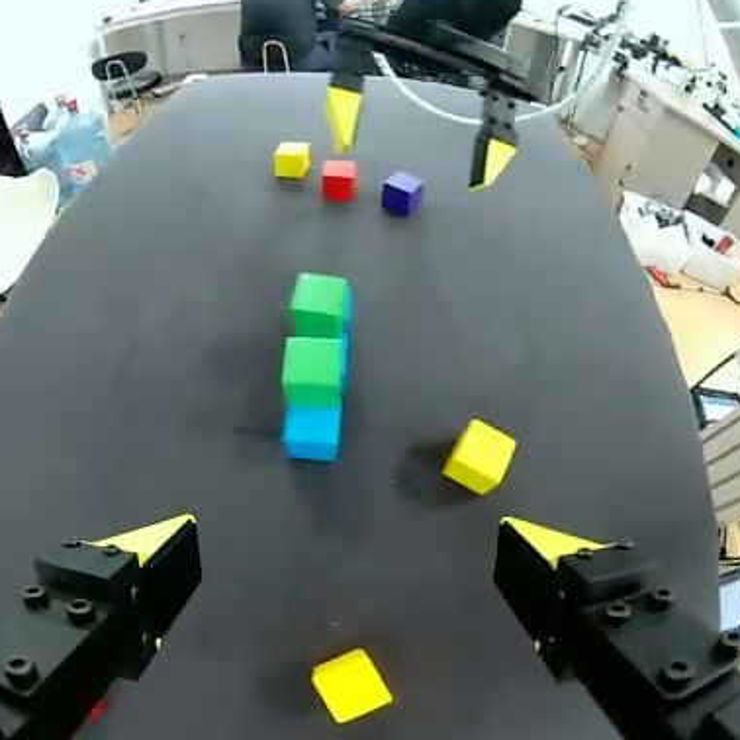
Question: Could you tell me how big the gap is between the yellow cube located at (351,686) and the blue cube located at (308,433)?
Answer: 11.3 cm

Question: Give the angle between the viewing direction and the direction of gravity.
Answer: 31 deg

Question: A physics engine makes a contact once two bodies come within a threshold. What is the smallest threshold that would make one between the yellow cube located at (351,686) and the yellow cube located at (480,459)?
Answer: 11.6 cm

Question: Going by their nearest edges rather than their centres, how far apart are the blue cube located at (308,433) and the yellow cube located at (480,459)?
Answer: 6.4 cm

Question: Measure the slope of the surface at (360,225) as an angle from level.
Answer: 0 deg

